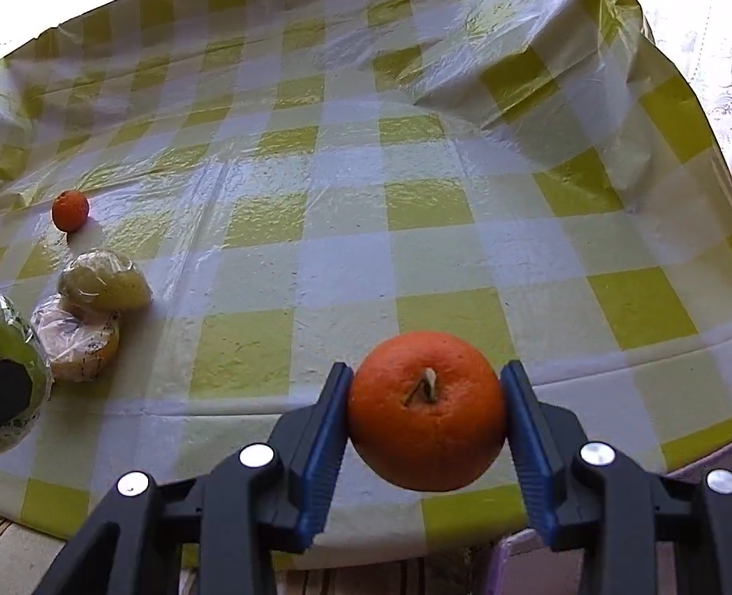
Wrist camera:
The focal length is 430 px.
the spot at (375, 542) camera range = 15.9cm
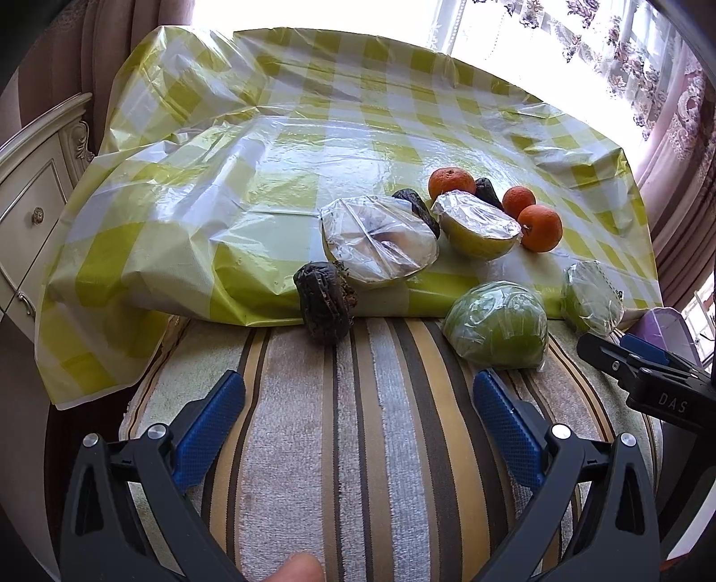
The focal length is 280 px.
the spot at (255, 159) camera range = 22.8cm
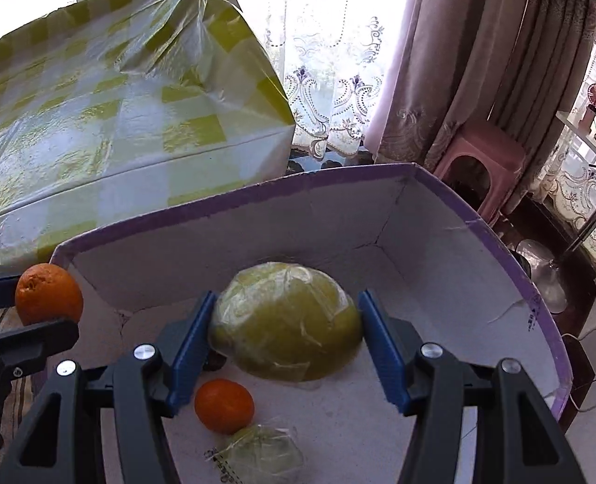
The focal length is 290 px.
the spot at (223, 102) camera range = 27.6cm
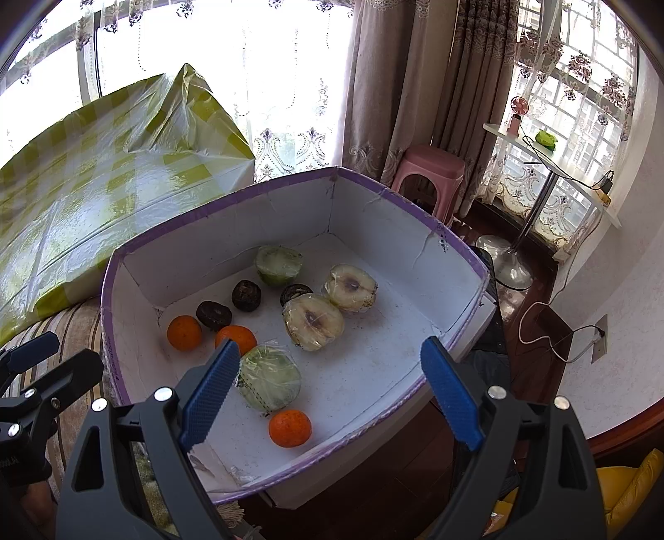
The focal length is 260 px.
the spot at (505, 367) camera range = 78.7cm
